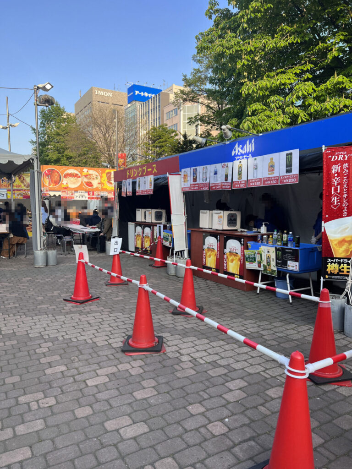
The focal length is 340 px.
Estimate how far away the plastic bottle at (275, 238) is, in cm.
713.7
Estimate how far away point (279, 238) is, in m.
7.098
